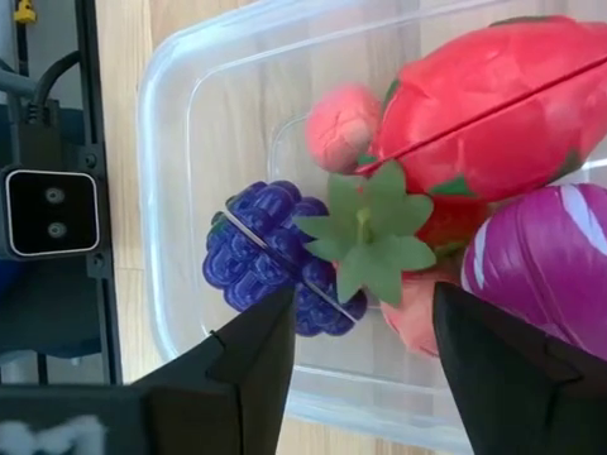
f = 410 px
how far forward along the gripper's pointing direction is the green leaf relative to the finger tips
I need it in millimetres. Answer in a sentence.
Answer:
Along the tool axis, the green leaf sits beyond the tool tip by 11 millimetres.
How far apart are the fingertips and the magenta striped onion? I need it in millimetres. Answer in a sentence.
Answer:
From the fingertips, the distance to the magenta striped onion comes to 51 millimetres.
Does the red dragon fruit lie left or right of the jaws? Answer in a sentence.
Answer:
To reach the red dragon fruit, the hand has to go right.
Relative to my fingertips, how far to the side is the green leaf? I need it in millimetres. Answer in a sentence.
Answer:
The side-to-side move that centers the gripper on the green leaf is 7 millimetres right.
